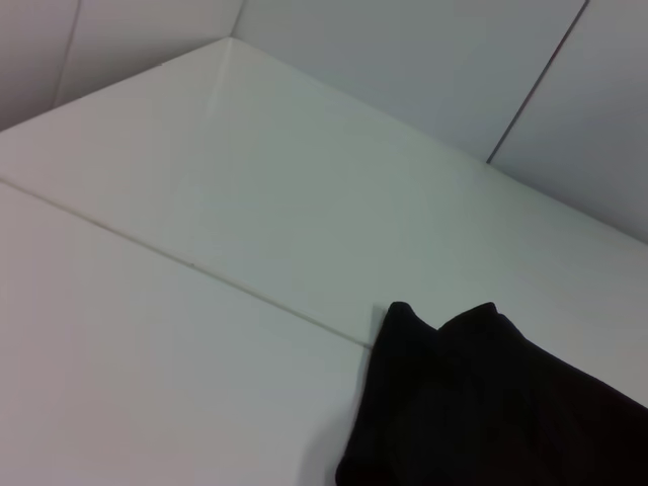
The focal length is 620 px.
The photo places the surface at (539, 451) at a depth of 30.8 cm.
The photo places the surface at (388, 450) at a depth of 25.8 cm.
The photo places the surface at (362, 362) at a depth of 31.7 cm.
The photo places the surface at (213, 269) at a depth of 32.8 cm.
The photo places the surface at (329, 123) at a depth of 68.1 cm.
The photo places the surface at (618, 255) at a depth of 73.6 cm.
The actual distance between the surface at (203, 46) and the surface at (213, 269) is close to 49.3 cm.
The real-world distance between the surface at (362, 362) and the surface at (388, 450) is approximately 6.5 cm.
